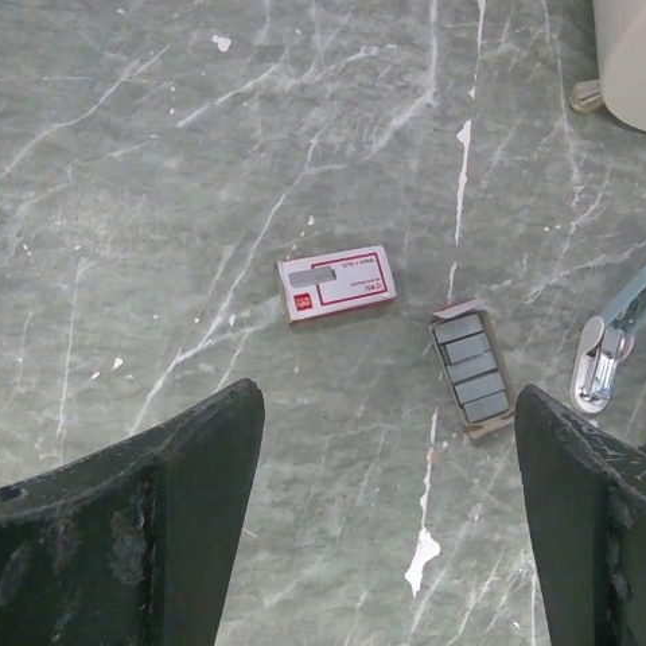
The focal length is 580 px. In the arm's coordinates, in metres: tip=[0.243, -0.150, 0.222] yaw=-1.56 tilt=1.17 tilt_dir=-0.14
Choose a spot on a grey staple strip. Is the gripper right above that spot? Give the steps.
Grey staple strip: pixel (485, 384)
Going straight down, the gripper lands at: (283, 442)
Offset right in the image ~ 0.127 m
Offset up in the image ~ 0.041 m
Image right, in the arm's axes = (cos(yaw), sin(yaw)) = (cos(-1.56), sin(-1.56)) = (0.011, -1.000)
Image up, in the arm's axes = (-sin(yaw), cos(yaw)) = (1.000, 0.011)
Move = offset right * image right + offset up * image up = 0.127 * (0.011, -1.000) + 0.041 * (1.000, 0.011) = (0.042, -0.127) m
Goal = tip + move = (0.243, -0.150) + (0.042, -0.127) = (0.285, -0.277) m
Length of the move = sqrt(0.042**2 + (-0.127)**2) = 0.134 m
Lined up (within 0.02 m)? 0.134 >= 0.02, so no
